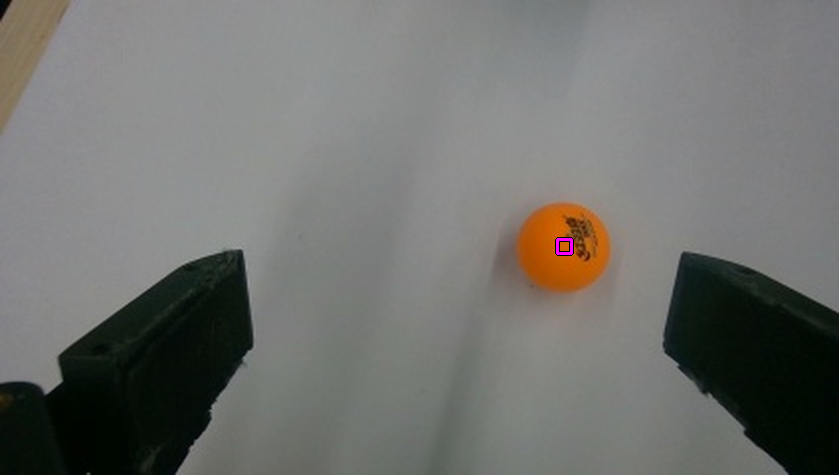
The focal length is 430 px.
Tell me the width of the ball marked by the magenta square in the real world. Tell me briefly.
0.038 metres
